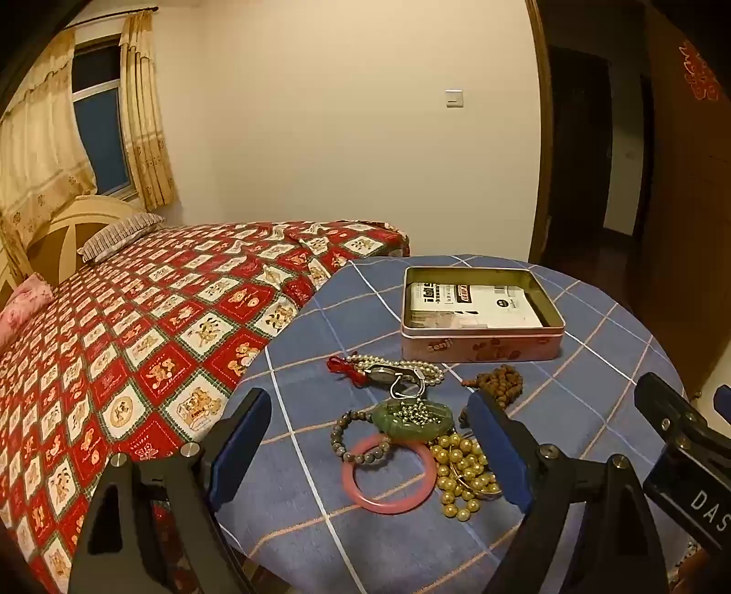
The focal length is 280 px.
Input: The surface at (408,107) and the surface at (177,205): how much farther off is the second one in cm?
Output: 59.5
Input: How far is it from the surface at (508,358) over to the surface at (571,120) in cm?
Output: 297.7
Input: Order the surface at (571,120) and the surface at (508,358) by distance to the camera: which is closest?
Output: surface at (508,358)
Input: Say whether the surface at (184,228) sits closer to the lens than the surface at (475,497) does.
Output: no
